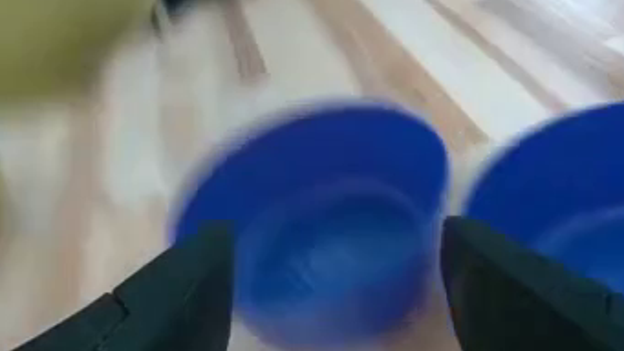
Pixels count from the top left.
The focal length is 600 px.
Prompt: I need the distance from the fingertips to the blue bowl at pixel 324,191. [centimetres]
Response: 19.8

